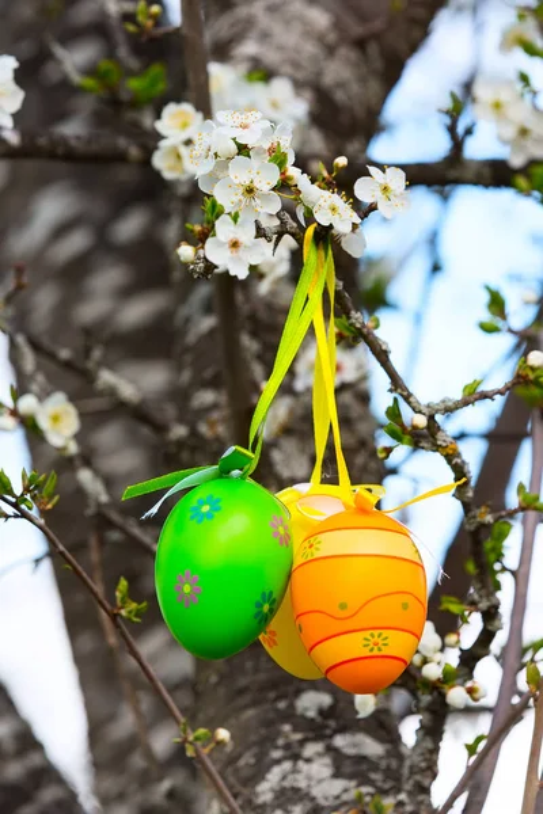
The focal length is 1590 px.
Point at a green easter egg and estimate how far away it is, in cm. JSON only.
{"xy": [223, 566], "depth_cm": 50.2}
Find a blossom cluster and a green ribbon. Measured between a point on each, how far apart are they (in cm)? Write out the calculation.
Blossom cluster: at (262, 182), depth ≈ 50.7 cm
Green ribbon: at (193, 478), depth ≈ 53.3 cm
Difference across the image ≈ 9.8 cm
Depth difference = 53.3 - 50.7 = 2.6 cm
Total distance = √(difference across the image² + depth difference²) = √(9.8² + 2.6²) = 10.1 cm
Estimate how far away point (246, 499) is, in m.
0.513
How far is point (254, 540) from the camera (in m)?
0.505
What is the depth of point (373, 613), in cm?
50.7
